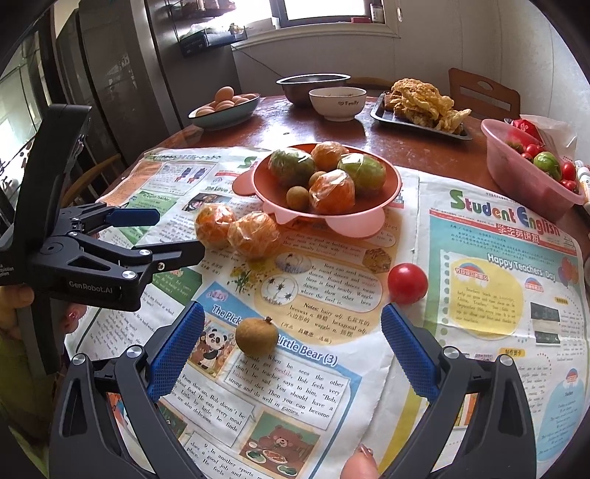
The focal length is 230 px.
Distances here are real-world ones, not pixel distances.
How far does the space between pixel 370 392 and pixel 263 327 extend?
0.251 ft

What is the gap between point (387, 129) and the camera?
1.135 ft

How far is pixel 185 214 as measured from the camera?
246 millimetres

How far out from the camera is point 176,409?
4.28 inches

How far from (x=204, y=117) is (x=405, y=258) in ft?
1.546

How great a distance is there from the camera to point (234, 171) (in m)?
0.285

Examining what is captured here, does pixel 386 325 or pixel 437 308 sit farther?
pixel 437 308

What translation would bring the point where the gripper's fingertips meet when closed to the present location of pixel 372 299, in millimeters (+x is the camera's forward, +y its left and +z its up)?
(20, -55, -3)

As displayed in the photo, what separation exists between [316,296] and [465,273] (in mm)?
128

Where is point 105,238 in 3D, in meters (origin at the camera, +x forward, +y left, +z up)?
(0.248, 0.274, 0.007)

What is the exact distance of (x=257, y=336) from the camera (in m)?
0.122

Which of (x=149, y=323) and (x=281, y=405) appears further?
(x=149, y=323)

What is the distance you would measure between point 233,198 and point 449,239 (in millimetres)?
231

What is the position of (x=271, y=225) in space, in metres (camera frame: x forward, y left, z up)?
(0.175, 0.017, 0.014)

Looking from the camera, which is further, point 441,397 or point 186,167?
point 186,167

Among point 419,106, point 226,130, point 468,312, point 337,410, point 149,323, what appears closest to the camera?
point 337,410

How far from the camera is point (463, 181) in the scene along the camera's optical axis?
0.226 metres

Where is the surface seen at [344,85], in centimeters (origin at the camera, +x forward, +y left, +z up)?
(43.1, -12.4, 37.4)

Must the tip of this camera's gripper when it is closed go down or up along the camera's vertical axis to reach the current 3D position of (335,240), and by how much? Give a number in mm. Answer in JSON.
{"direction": "up", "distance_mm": 39}

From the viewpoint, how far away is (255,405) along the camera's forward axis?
112 mm

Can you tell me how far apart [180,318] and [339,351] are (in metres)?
0.095

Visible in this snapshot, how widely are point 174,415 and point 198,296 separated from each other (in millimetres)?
99

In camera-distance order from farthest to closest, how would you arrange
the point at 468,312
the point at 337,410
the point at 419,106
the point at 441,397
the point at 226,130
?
the point at 226,130 > the point at 419,106 > the point at 468,312 > the point at 337,410 > the point at 441,397

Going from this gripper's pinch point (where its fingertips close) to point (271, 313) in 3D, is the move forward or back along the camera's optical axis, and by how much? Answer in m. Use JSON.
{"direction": "forward", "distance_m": 0.025}

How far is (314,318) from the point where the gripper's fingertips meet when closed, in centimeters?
2.8

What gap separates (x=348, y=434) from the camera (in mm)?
92

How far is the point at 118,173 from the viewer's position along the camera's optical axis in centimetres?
88.2
